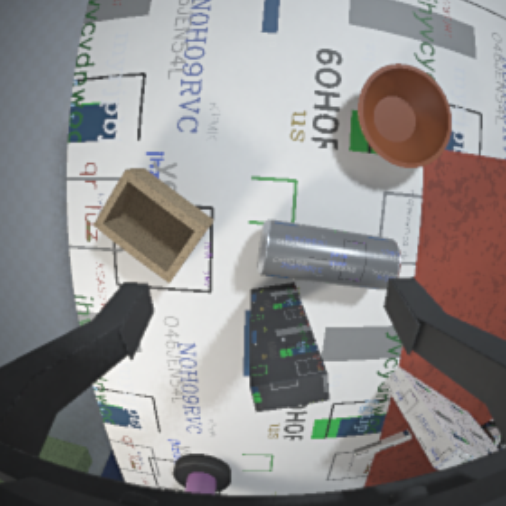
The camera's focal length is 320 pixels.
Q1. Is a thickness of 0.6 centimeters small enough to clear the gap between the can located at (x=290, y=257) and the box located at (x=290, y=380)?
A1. Yes.

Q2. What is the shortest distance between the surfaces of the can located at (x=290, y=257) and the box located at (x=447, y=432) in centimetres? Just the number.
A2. 13.5

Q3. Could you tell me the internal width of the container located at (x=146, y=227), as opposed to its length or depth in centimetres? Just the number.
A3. 4.6

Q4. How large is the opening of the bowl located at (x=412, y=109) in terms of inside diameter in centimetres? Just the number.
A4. 9.5

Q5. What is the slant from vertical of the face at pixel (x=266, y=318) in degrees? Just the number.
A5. 0

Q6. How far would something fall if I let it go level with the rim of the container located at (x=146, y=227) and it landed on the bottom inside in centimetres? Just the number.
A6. 4.3

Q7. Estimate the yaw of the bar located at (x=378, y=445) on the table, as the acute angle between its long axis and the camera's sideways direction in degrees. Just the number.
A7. 18

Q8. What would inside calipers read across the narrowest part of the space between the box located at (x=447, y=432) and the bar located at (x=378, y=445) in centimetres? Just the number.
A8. 4.7

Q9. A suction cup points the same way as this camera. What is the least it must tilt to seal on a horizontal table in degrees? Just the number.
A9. 15

